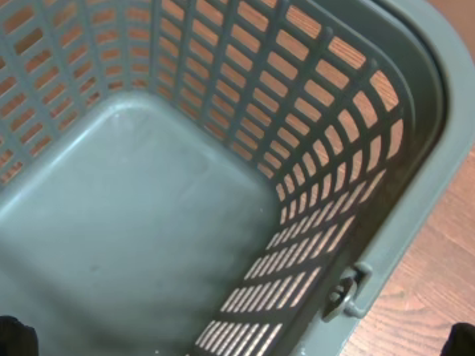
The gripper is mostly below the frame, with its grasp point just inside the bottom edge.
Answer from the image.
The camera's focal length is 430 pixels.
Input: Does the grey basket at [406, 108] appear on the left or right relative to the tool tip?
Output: Right.
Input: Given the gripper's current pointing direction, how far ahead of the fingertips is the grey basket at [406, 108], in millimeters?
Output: 167 mm.
